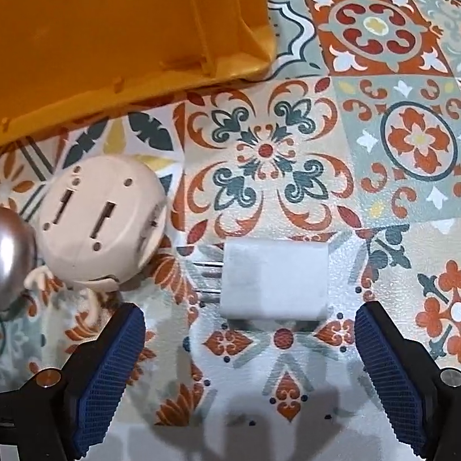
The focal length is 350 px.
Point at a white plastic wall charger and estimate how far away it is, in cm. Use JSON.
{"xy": [101, 227], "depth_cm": 14.7}
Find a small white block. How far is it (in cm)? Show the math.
Position in the image: (270, 278)
Edge pixels: (221, 278), (328, 281)
Size in the image = sqrt((328 - 221)**2 + (281 - 278)**2) = 107 px
Physical size ~ 4.5 cm
Distance from the camera = focal length * physical size / size in the image = 350 * 4.5 / 107 = 14.7 cm
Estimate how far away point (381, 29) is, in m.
0.218
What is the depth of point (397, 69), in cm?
20.4
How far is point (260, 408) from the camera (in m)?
0.149
